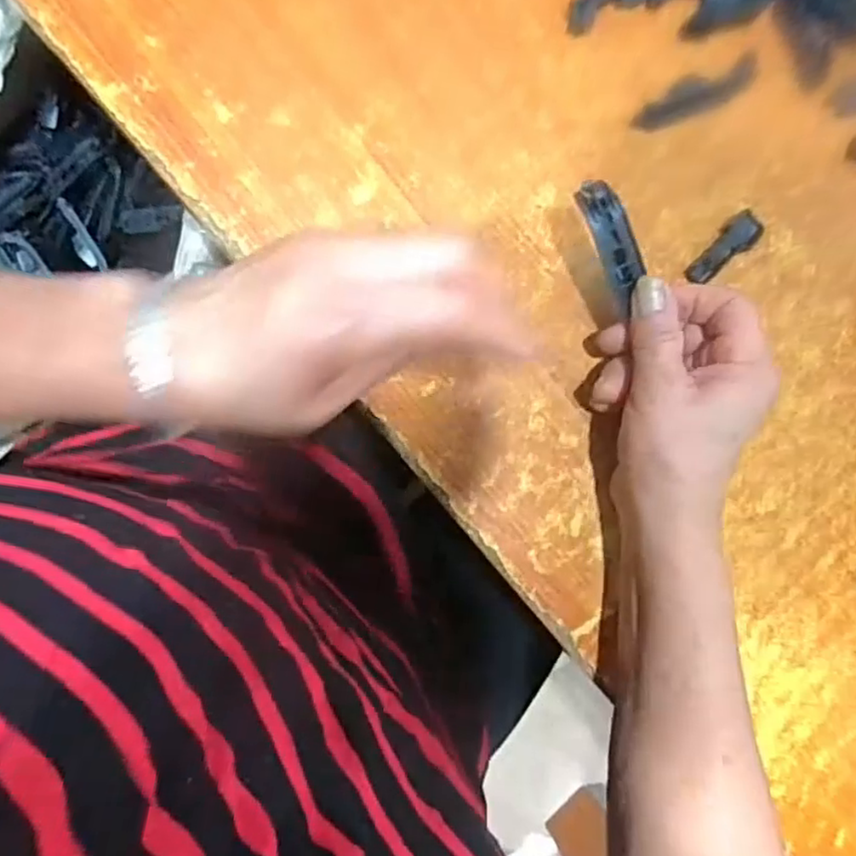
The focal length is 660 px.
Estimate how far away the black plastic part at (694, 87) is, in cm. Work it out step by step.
Opposite edges: (632, 119), (756, 72)
Physical span: about 7.4 cm
Apparent span = sqrt((756 - 632)^2 + (119 - 72)^2) = 133 px
Distance from the camera = focal length * physical span / apparent span = 660 * 7.4 / 133 = 36.7 cm
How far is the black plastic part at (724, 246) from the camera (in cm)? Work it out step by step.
Opposite edges: (689, 282), (756, 216)
Physical span: about 5.2 cm
Apparent span = sqrt((756 - 689)^2 + (282 - 216)^2) = 94 px
Distance from the camera = focal length * physical span / apparent span = 660 * 5.2 / 94 = 36.5 cm
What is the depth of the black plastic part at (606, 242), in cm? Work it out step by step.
Opposite edges: (580, 186), (630, 316)
Physical span: about 6.8 cm
Apparent span = sqrt((630 - 580)^2 + (316 - 186)^2) = 139 px
Distance from the camera = focal length * physical span / apparent span = 660 * 6.8 / 139 = 32.3 cm
